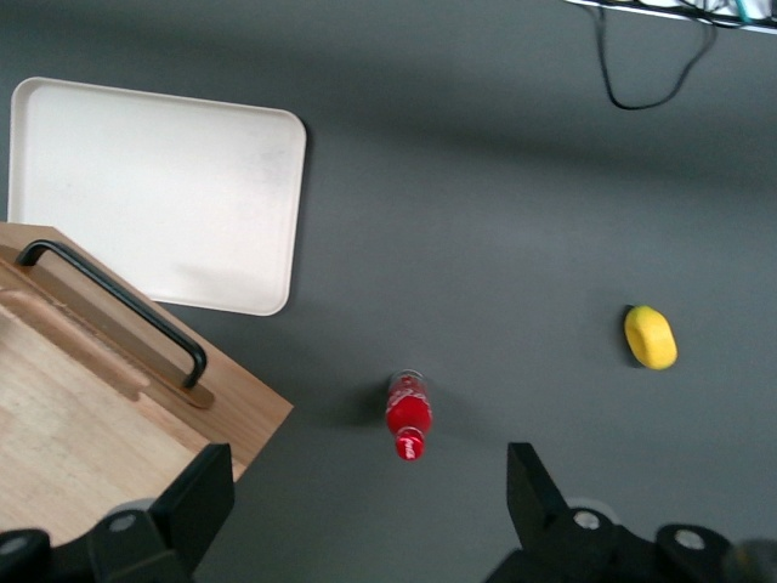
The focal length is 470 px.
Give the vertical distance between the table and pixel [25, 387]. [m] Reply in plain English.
Its height is 0.281 metres.
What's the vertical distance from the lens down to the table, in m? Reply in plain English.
The camera is at 0.626 metres.
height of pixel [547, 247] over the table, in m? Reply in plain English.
Its height is 0.000 metres.
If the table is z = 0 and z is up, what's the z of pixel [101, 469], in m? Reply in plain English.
Its height is 0.269 metres.
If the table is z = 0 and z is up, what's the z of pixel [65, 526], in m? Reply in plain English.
Its height is 0.254 metres.
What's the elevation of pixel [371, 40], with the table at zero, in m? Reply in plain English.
Its height is 0.000 metres.
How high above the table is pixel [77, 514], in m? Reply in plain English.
Its height is 0.258 metres.
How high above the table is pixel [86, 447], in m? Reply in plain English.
Its height is 0.272 metres.
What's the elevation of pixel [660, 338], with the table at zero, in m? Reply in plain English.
Its height is 0.053 metres.
